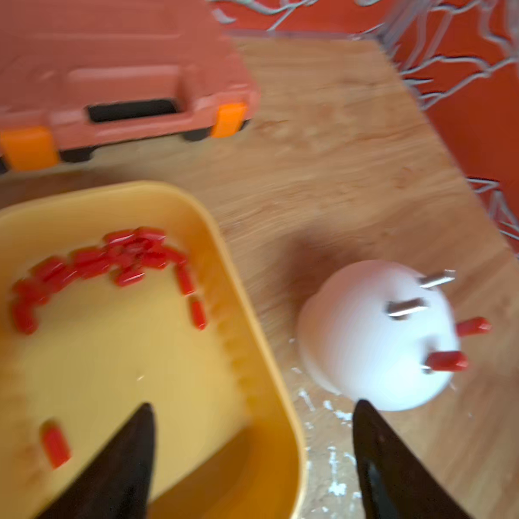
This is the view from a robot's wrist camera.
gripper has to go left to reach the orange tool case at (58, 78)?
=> Yes
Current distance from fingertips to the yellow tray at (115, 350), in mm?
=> approx 177 millimetres
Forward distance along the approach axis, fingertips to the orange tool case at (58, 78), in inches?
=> 8.2 inches or so.
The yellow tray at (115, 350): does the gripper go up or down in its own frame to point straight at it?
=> The gripper should go down.
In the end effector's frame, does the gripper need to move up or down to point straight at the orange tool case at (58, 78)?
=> Move the gripper up.
